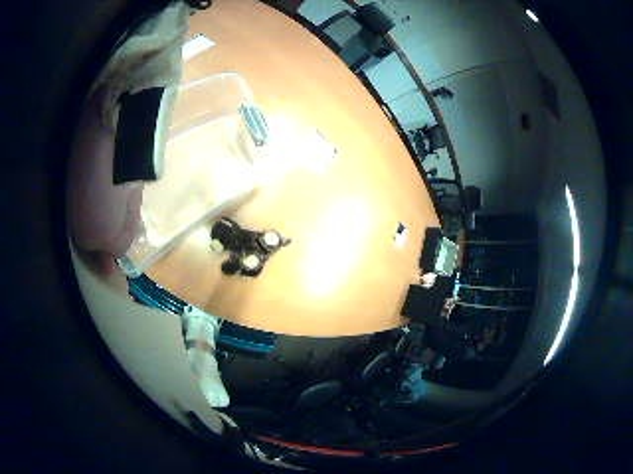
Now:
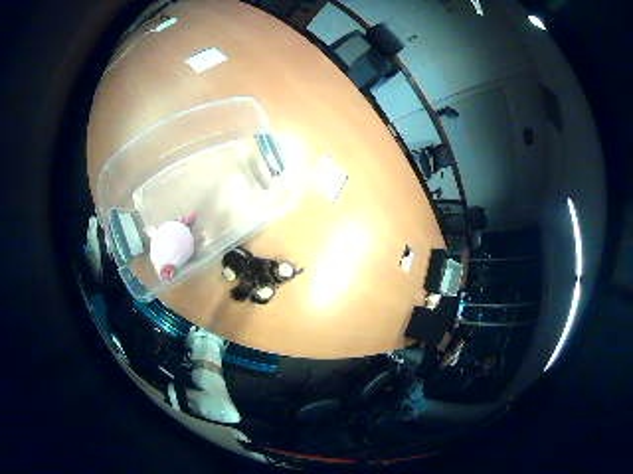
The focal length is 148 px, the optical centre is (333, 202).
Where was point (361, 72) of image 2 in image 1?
[351, 50]
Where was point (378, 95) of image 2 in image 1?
[371, 76]
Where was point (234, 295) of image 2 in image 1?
[223, 268]
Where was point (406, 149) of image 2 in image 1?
[398, 126]
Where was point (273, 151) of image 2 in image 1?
[258, 121]
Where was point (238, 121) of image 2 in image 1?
[223, 96]
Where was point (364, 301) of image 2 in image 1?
[358, 276]
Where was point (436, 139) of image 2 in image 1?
[430, 120]
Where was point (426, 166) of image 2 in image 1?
[420, 146]
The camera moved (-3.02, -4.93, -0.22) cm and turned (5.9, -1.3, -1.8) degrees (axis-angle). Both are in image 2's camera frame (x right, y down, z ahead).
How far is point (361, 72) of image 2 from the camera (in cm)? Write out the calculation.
Match in image 1: (351, 50)
Lens distortion: too large to triangulate
Estimated depth ≈ 176.3 cm
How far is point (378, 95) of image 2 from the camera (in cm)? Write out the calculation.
Match in image 1: (371, 76)
Lens distortion: too large to triangulate
Estimated depth ≈ 220.7 cm
